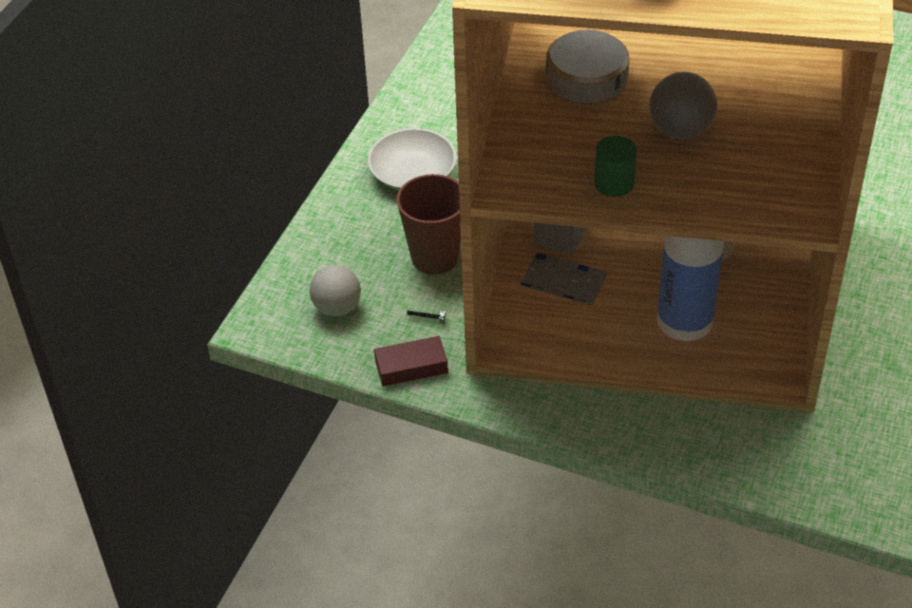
### What's the straight distance from the cup at pixel x=434, y=237 over to the ball at pixel x=334, y=291?
approximately 13 cm

### What's the distance to the ball at pixel x=334, y=291 from the camera position?
approximately 177 cm

### quick check: the bowl at pixel x=410, y=156 or the cylinder at pixel x=615, y=165 closer to cam?
the cylinder

